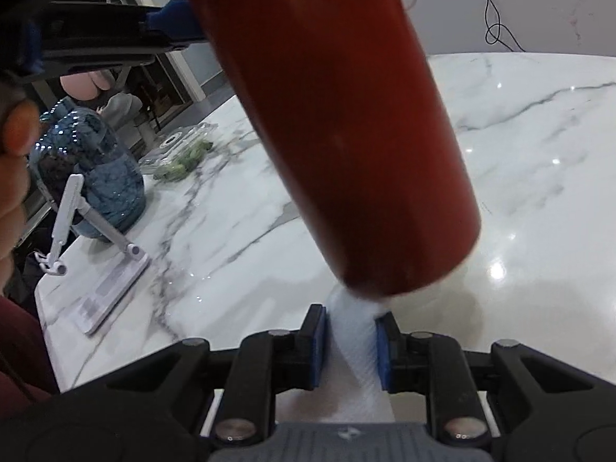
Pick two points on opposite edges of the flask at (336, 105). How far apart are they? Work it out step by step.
Physical size ~ 5.8 cm
Endpoints: (262, 142), (426, 62)
Size in the image = sqrt((426 - 262)**2 + (142 - 62)**2) = 182 px
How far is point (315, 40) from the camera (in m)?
0.096
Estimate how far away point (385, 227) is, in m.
0.126
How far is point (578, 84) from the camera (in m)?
0.314
